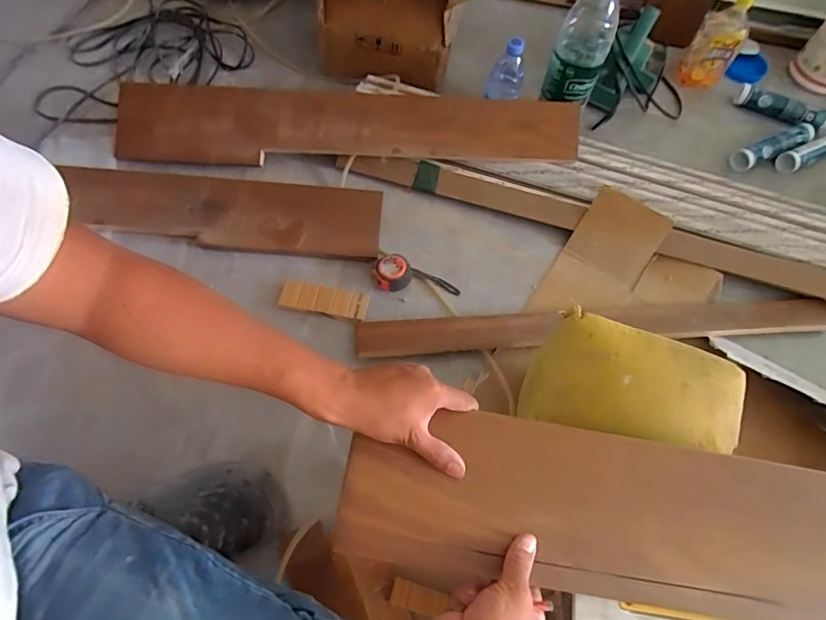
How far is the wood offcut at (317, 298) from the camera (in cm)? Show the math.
Edge pixels: (279, 293), (367, 309)
Physical size ≈ 16.1 cm
Size in pixels = √((367 − 279)² + (309 − 293)²) = 89 px
Focal length ≈ 490 px
Distance = focal length × physical size / size in pixels = 490 × 16.1 / 89 = 88.6 cm
